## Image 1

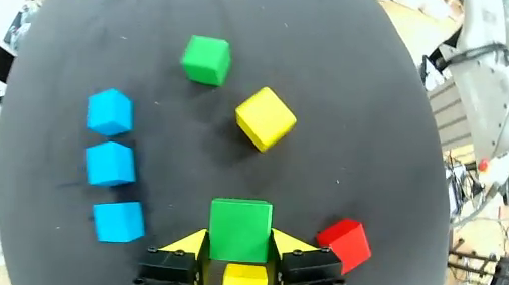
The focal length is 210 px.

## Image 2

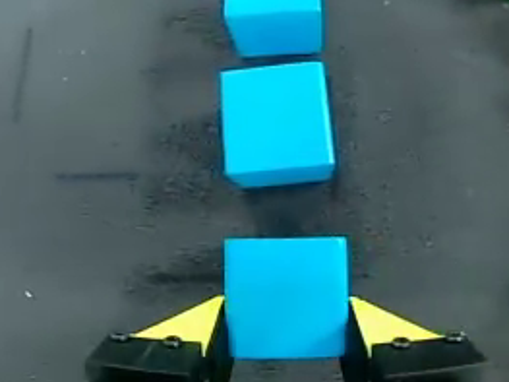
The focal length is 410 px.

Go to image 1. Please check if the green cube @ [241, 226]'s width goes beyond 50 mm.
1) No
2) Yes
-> 1
